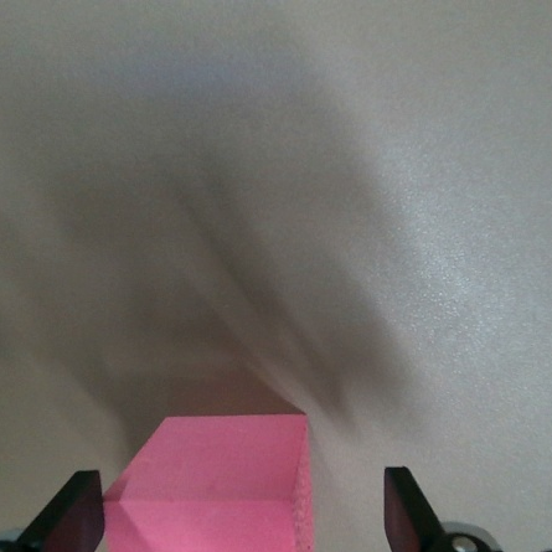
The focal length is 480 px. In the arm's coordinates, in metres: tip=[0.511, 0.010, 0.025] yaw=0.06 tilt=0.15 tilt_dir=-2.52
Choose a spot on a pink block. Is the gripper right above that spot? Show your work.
Pink block: at (207, 511)
Going straight down, the gripper lands at: (244, 474)
Gap right in the image ≈ -0.005 m
Gap up in the image ≈ 0.006 m (as if seen from straight overhead; perspective puts the point's pixel below the landing spot)
Image right, in the arm's axes = (cos(yaw), sin(yaw)) = (cos(0.06), sin(0.06)) = (0.998, 0.060)
Image up, in the arm's axes = (-sin(yaw), cos(yaw)) = (-0.060, 0.998)
Move = gap right · image right + gap up · image up = -0.005 · (0.998, 0.060) + 0.006 · (-0.060, 0.998) = (-0.005, 0.006) m
Target = tip + move = (0.511, 0.010) + (-0.005, 0.006) = (0.506, 0.016) m
Length of the move = √((-0.005)² + 0.006²) = 0.008 m
Lined up (within 0.02 m)? 0.008 < 0.02, so yes
